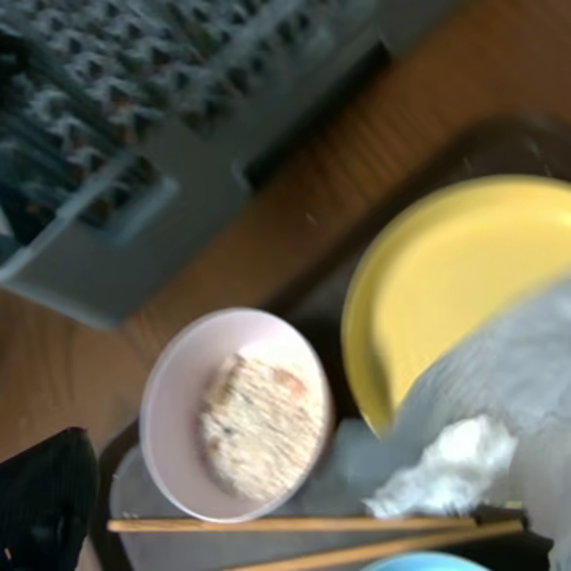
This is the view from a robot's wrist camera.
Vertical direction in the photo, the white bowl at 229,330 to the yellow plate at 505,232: up.
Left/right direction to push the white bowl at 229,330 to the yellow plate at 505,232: right.
